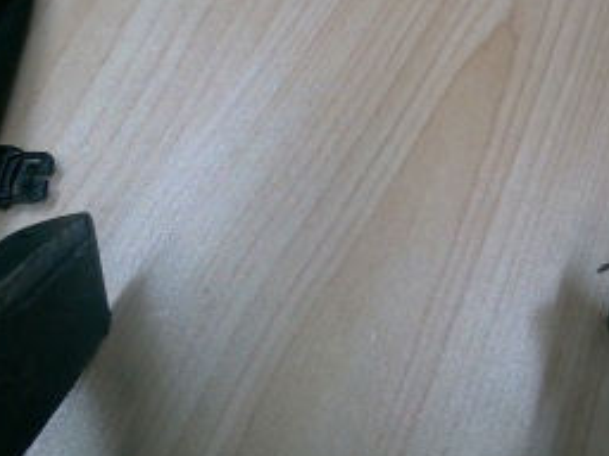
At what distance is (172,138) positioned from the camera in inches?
4.39

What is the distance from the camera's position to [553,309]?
9.6 cm

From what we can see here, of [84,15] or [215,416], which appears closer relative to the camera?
[215,416]

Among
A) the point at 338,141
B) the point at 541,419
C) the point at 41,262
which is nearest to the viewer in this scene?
the point at 41,262

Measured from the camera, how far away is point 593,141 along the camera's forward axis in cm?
11.0

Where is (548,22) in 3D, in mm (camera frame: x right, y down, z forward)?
(59, -49, 123)

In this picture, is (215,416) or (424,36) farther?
(424,36)

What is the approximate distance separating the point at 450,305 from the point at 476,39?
0.065 metres

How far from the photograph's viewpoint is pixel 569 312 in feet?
0.314

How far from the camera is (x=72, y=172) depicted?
10.9 cm

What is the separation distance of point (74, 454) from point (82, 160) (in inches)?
2.27

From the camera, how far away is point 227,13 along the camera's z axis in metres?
0.126

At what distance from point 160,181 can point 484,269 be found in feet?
0.221

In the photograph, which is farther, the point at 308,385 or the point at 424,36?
the point at 424,36

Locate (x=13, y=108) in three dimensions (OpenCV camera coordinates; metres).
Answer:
(-0.064, -0.026, 0.116)

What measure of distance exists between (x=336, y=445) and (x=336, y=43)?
0.285 feet

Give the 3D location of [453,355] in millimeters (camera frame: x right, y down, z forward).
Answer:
(27, 23, 93)

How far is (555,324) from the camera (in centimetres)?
9.5

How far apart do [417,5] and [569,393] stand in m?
0.093

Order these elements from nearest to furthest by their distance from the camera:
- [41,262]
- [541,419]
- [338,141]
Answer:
[41,262], [541,419], [338,141]

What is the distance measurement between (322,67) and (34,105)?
64mm

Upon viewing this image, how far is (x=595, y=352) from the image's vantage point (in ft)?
0.304

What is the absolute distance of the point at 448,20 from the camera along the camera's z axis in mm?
123
